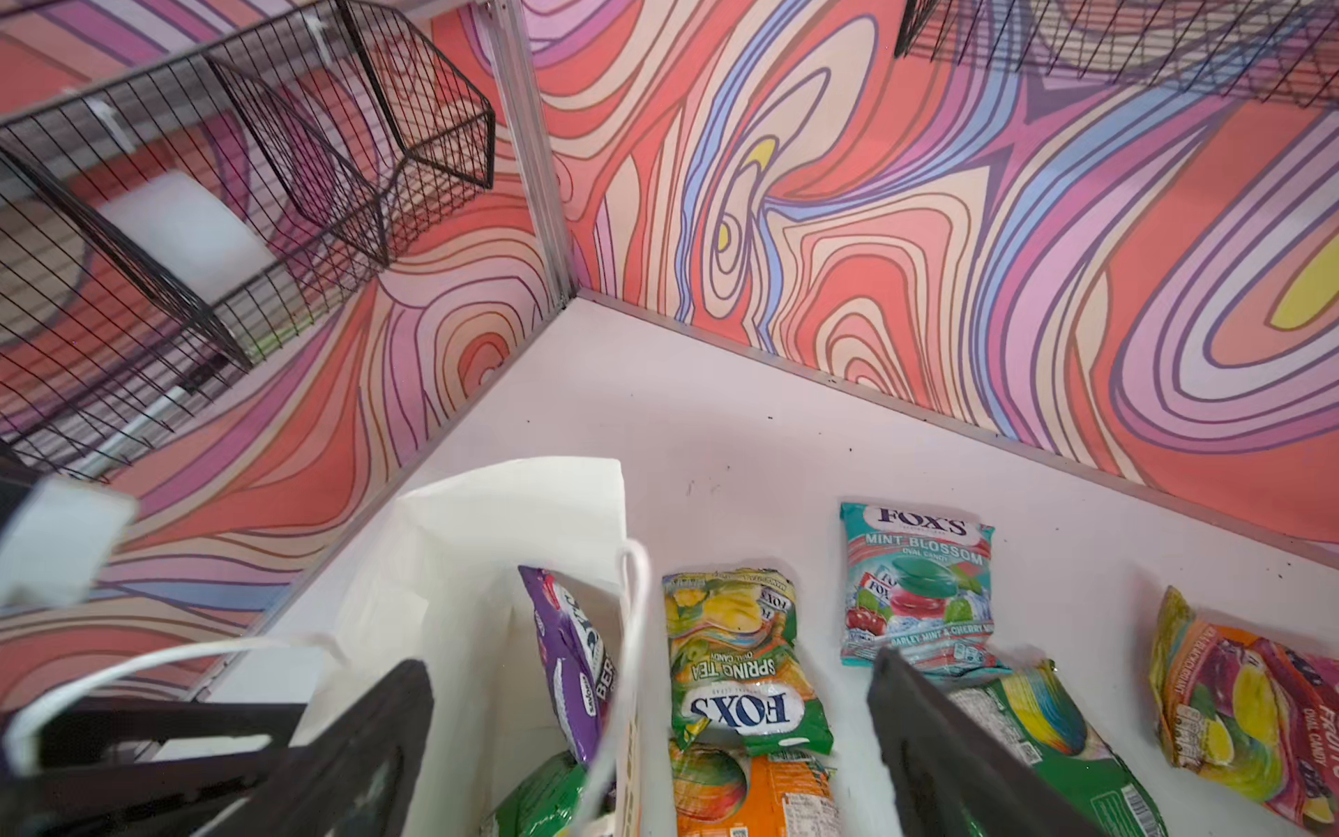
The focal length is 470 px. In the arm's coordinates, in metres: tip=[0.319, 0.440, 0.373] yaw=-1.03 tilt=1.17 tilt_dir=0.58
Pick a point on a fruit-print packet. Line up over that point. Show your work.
Fruit-print packet: at (918, 556)
Going straight down, the gripper lands at: (680, 797)
Error right in the image ≈ 0.225 m
Error up in the image ≈ 0.160 m
Image right, in the arm's axes = (cos(yaw), sin(yaw)) = (cos(-1.03), sin(-1.03)) = (0.515, -0.857)
Image up, in the arm's axes = (-sin(yaw), cos(yaw)) = (0.857, 0.515)
Move = error right × image right + error up × image up = 0.225 × (0.515, -0.857) + 0.160 × (0.857, 0.515) = (0.253, -0.110) m
Target = tip + move = (0.319, 0.440) + (0.253, -0.110) = (0.572, 0.330) m
Length of the move = √(0.253² + (-0.110)²) = 0.276 m
Lined up before the move (within 0.02 m)? 0.276 ≥ 0.02, so no
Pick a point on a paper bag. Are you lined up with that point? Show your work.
Paper bag: at (485, 533)
Going straight down, the gripper lands at: (680, 797)
Error right in the image ≈ -0.102 m
Error up in the image ≈ 0.107 m
Image right, in the arm's axes = (cos(yaw), sin(yaw)) = (cos(-1.03), sin(-1.03)) = (0.515, -0.857)
Image up, in the arm's axes = (-sin(yaw), cos(yaw)) = (0.857, 0.515)
Move = error right × image right + error up × image up = -0.102 × (0.515, -0.857) + 0.107 × (0.857, 0.515) = (0.039, 0.143) m
Target = tip + move = (0.319, 0.440) + (0.039, 0.143) = (0.358, 0.583) m
Length of the move = √(0.039² + 0.143²) = 0.148 m
Lined up (within 0.02 m)? 0.148 ≥ 0.02, so no
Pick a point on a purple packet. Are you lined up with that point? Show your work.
Purple packet: at (579, 687)
Going straight down, the gripper lands at: (680, 797)
Error right in the image ≈ -0.056 m
Error up in the image ≈ 0.045 m
Image right, in the arm's axes = (cos(yaw), sin(yaw)) = (cos(-1.03), sin(-1.03)) = (0.515, -0.857)
Image up, in the arm's axes = (-sin(yaw), cos(yaw)) = (0.857, 0.515)
Move = error right × image right + error up × image up = -0.056 × (0.515, -0.857) + 0.045 × (0.857, 0.515) = (0.010, 0.071) m
Target = tip + move = (0.319, 0.440) + (0.010, 0.071) = (0.329, 0.511) m
Length of the move = √(0.010² + 0.071²) = 0.072 m
Lined up (within 0.02 m)? 0.072 ≥ 0.02, so no
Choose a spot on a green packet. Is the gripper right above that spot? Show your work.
Green packet: at (1020, 707)
Going straight down, the gripper lands at: (680, 797)
Error right in the image ≈ 0.266 m
Error up in the image ≈ 0.049 m
Image right, in the arm's axes = (cos(yaw), sin(yaw)) = (cos(-1.03), sin(-1.03)) = (0.515, -0.857)
Image up, in the arm's axes = (-sin(yaw), cos(yaw)) = (0.857, 0.515)
Move = error right × image right + error up × image up = 0.266 × (0.515, -0.857) + 0.049 × (0.857, 0.515) = (0.179, -0.203) m
Target = tip + move = (0.319, 0.440) + (0.179, -0.203) = (0.498, 0.237) m
Length of the move = √(0.179² + (-0.203)²) = 0.271 m
Lined up (within 0.02 m)? 0.271 ≥ 0.02, so no
